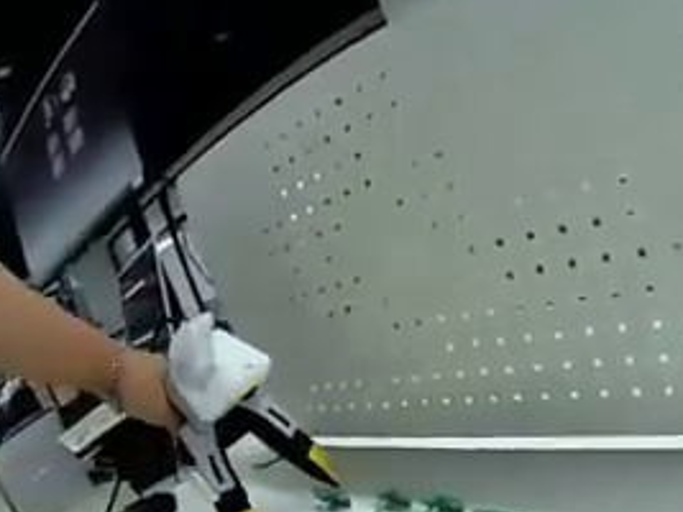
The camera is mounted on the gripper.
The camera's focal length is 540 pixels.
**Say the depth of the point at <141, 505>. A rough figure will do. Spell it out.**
sixty centimetres

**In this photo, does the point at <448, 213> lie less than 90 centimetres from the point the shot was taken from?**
yes

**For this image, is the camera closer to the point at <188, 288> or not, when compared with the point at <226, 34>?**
no

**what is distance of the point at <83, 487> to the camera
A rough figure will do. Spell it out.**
three hundred seventy-eight centimetres

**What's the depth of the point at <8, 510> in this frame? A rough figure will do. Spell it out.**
three hundred sixty-two centimetres

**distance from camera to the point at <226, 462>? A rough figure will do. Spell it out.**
forty-four centimetres

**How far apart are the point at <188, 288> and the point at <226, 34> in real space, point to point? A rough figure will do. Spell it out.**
two hundred forty-one centimetres

